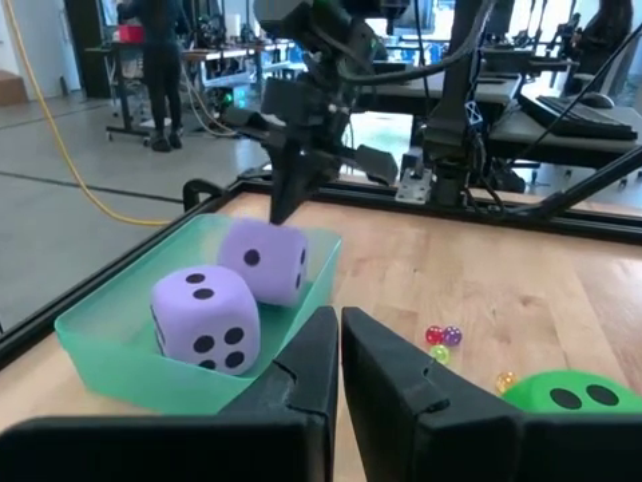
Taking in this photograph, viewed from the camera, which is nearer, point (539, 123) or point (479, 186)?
point (479, 186)

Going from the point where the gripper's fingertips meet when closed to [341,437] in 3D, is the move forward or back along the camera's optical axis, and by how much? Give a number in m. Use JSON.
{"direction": "forward", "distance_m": 0.218}

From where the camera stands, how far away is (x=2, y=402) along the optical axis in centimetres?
33.6

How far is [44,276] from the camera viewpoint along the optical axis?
192.3cm

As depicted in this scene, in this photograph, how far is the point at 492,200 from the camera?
0.739 metres

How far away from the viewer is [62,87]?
5142 millimetres

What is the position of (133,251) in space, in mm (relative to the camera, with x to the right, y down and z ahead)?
(-242, 13, 544)

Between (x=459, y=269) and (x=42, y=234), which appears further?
(x=42, y=234)

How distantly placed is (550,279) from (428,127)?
28.4 cm

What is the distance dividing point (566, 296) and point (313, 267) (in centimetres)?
30.2

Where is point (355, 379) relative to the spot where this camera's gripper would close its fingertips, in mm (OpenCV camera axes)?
(3, 8, -22)

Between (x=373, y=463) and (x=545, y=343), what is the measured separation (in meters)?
0.429

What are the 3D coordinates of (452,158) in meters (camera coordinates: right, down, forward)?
(0.212, -0.133, 0.716)

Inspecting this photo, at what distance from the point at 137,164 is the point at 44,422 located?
3791 millimetres

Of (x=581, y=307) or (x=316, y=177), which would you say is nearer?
(x=316, y=177)

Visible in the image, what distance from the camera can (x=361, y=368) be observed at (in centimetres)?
8.2

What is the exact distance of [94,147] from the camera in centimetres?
384.1

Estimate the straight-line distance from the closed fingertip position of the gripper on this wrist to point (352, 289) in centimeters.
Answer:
40.9

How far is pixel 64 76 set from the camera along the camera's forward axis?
5120 millimetres

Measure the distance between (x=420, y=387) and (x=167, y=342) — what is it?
302 mm

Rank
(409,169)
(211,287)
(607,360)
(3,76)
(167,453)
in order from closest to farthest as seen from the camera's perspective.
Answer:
(167,453) < (211,287) < (607,360) < (409,169) < (3,76)

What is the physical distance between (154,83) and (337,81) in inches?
147.68

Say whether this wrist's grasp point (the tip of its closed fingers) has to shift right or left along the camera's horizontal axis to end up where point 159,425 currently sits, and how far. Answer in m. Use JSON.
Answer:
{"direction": "left", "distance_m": 0.017}

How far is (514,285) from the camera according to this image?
54.4cm

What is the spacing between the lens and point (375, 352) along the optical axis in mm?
79

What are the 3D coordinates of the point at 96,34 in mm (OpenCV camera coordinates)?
(-2570, -2370, 4809)

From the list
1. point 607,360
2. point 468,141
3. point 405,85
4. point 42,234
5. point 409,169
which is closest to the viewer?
point 607,360
